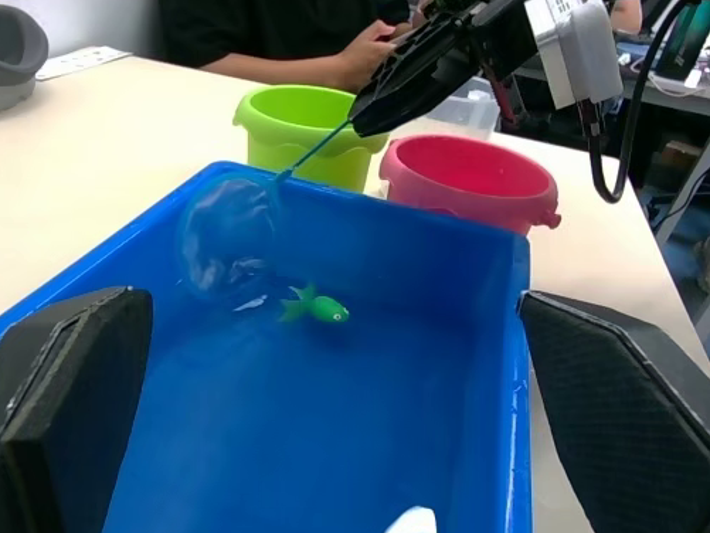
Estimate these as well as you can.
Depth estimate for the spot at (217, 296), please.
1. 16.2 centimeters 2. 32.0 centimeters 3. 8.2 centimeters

2

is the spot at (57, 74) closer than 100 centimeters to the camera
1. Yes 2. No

1

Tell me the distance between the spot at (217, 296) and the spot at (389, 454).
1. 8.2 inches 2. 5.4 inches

2

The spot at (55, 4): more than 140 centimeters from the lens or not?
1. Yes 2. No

2

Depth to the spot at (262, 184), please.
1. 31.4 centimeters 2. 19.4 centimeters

1

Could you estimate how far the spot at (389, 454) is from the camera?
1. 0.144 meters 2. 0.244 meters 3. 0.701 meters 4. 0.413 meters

2

